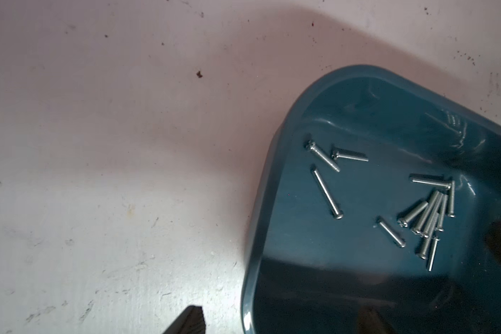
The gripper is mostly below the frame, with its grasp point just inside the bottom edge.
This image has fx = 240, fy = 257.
### In 3D, how far are the fingertips from the screw at <338, 214>? Give it in cm.
The distance separating the screw at <338, 214> from the fingertips is 11.5 centimetres.

